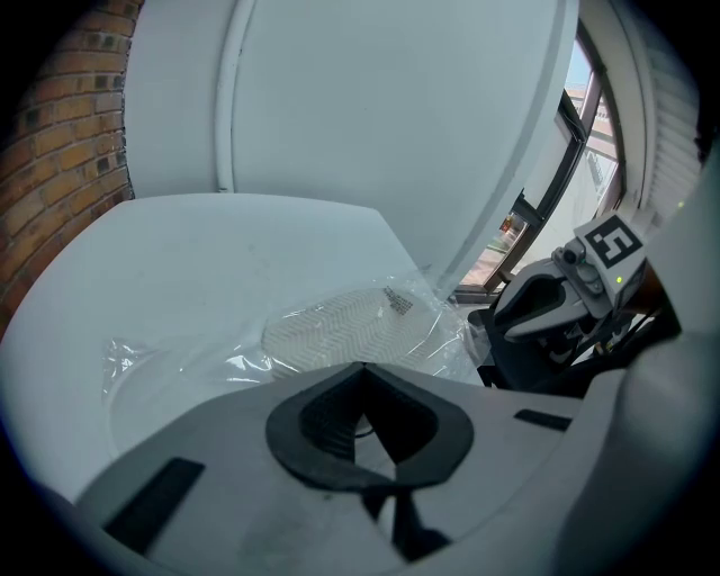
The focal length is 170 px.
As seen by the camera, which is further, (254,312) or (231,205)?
(231,205)

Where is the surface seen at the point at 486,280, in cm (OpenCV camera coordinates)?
(143.2, -3.9, 168.8)

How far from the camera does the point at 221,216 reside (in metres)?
0.246

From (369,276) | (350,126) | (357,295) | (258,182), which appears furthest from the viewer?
(258,182)

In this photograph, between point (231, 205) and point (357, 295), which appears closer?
point (357, 295)

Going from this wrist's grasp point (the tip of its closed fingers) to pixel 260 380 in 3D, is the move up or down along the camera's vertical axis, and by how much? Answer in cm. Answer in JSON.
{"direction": "down", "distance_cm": 2.7}

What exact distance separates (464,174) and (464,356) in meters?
0.586

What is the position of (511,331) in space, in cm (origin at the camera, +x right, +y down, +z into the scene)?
(16.6, 5.2, 14.8)

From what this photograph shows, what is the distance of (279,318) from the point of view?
0.487ft

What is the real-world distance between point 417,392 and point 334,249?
0.221 metres

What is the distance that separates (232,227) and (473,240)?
31.67 inches

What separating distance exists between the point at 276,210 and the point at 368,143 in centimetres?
30.5

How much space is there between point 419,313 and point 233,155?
1.870ft

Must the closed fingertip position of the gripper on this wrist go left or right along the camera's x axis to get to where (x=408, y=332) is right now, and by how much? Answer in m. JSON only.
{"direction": "right", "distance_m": 0.042}

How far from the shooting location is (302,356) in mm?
132

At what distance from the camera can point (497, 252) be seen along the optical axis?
2076 millimetres

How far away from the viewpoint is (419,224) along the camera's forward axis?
1.892 feet

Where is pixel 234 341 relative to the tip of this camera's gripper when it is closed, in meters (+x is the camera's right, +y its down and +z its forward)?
(-0.114, -0.005, 0.009)

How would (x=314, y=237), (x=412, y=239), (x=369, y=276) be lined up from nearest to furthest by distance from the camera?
(x=369, y=276) → (x=314, y=237) → (x=412, y=239)

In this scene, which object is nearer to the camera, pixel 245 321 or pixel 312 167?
pixel 245 321

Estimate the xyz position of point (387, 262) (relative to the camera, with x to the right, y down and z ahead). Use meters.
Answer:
(0.041, -0.034, 0.263)

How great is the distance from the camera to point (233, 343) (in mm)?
117

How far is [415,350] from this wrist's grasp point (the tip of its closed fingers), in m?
0.066

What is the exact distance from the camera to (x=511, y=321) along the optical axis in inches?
6.13

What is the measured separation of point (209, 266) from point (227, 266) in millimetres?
24

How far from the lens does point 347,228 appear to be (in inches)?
12.24

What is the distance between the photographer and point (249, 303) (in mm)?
150
